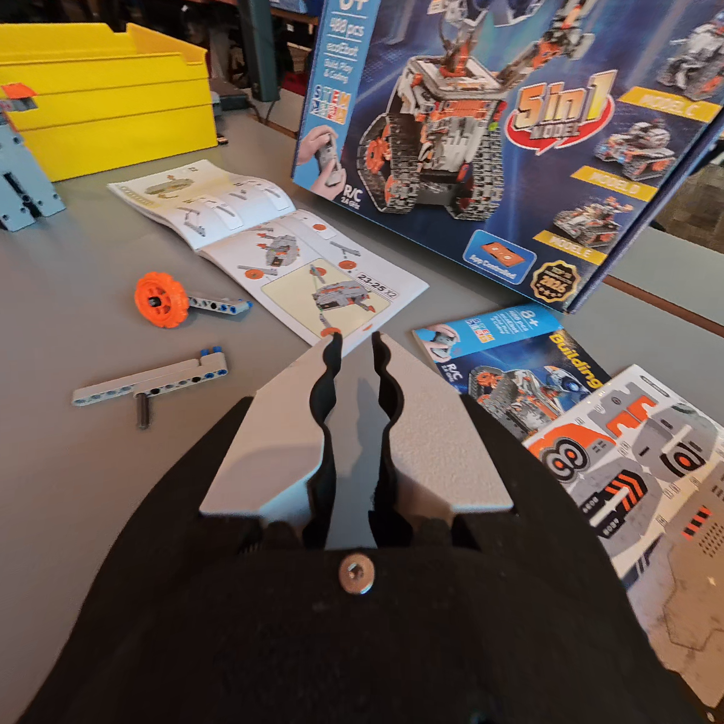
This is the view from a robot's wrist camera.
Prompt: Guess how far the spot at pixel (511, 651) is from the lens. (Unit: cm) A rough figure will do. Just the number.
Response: 4

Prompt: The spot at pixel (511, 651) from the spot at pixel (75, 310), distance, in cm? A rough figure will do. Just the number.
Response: 32

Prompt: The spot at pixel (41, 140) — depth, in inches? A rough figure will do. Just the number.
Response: 13

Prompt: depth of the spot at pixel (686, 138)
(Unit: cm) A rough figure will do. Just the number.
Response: 18

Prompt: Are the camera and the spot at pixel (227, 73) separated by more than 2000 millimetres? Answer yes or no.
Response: yes

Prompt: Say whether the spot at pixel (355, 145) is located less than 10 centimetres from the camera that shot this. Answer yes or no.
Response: no

